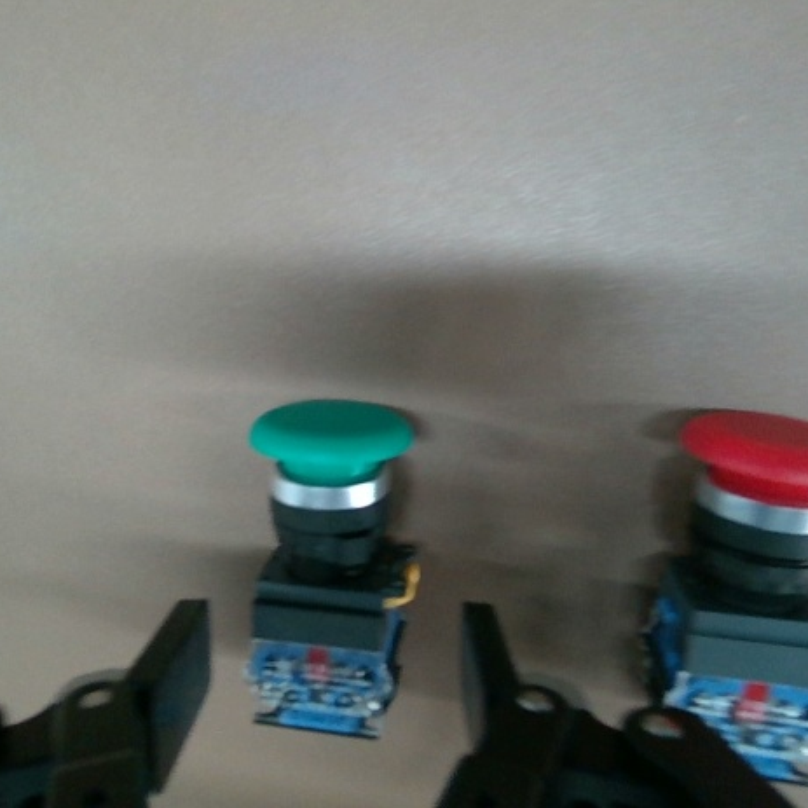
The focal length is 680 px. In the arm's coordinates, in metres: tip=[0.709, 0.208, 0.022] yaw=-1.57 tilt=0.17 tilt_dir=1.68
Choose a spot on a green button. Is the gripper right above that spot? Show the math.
Green button: at (327, 494)
Where the gripper would land: (338, 637)
Offset right in the picture ≈ -0.001 m
Offset up in the picture ≈ 0.037 m
Picture right, in the arm's axes = (cos(yaw), sin(yaw)) = (cos(-1.57), sin(-1.57)) = (0.001, -1.000)
Picture up, in the arm's axes = (-sin(yaw), cos(yaw)) = (1.000, 0.001)
Move = offset right * picture right + offset up * picture up = -0.001 * (0.001, -1.000) + 0.037 * (1.000, 0.001) = (0.037, 0.001) m
New position = tip + move = (0.709, 0.208) + (0.037, 0.001) = (0.746, 0.209) m
Length of the move = sqrt(0.037^2 + 0.001^2) = 0.037 m
Lined up (within 0.02 m)? 0.037 >= 0.02, so no
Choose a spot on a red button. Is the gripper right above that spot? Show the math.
Red button: at (775, 494)
Where the gripper would land: (338, 637)
Offset right in the picture ≈ 0.095 m
Offset up in the picture ≈ 0.041 m
Picture right, in the arm's axes = (cos(yaw), sin(yaw)) = (cos(-1.57), sin(-1.57)) = (0.001, -1.000)
Picture up, in the arm's axes = (-sin(yaw), cos(yaw)) = (1.000, 0.001)
Move = offset right * picture right + offset up * picture up = 0.095 * (0.001, -1.000) + 0.041 * (1.000, 0.001) = (0.041, -0.095) m
New position = tip + move = (0.709, 0.208) + (0.041, -0.095) = (0.750, 0.113) m
Length of the move = sqrt(0.041^2 + (-0.095)^2) = 0.103 m
Lined up (within 0.02 m)? 0.103 >= 0.02, so no
